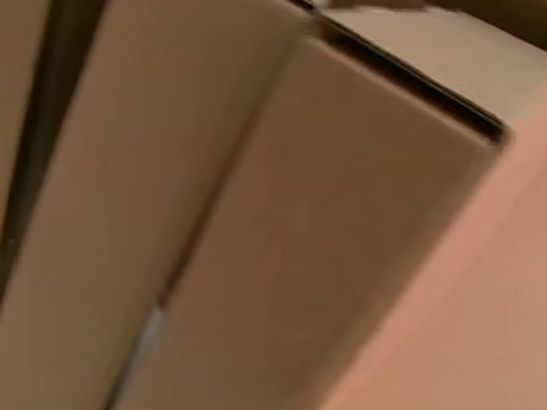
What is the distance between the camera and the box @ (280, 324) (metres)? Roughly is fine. Roughly 0.18 metres
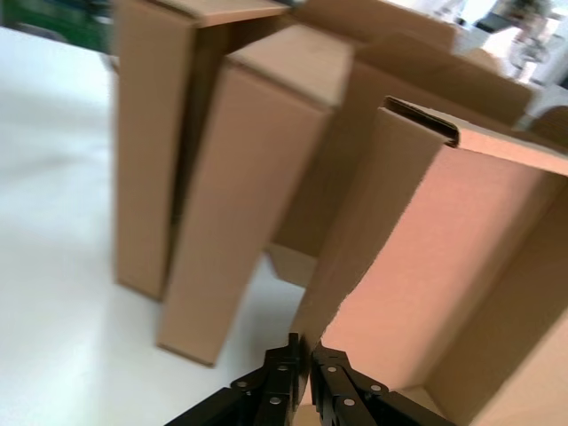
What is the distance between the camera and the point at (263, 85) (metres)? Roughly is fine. Roughly 0.15 metres
